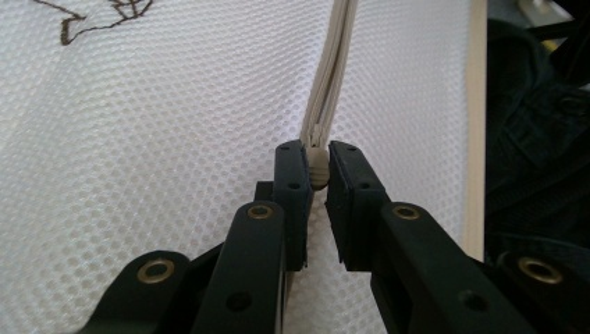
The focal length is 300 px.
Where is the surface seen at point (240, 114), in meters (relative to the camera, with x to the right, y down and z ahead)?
(-0.026, -0.024, 0.140)

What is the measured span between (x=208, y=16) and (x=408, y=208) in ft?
0.457

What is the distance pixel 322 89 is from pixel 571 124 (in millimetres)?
196

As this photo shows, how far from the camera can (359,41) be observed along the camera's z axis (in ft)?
0.562

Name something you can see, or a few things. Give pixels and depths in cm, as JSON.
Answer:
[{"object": "zipper", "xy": [333, 68], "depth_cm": 15.0}]

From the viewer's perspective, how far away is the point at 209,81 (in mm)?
142

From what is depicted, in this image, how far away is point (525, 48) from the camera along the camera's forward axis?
0.214m

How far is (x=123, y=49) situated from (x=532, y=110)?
0.266m

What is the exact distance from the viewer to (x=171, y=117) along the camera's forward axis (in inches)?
5.21

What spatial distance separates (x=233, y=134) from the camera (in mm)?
137

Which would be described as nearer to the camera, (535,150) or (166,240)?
(166,240)

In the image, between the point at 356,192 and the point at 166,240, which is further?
the point at 166,240

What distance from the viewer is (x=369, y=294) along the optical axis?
127 millimetres

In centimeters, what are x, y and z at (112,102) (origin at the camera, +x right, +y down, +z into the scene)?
(-7.8, -2.8, 12.8)

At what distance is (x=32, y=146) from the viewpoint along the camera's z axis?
11.7 centimetres

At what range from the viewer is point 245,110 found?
0.142 meters

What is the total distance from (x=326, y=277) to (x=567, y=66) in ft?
1.196

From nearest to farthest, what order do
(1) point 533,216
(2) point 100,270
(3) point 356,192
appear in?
(3) point 356,192, (2) point 100,270, (1) point 533,216
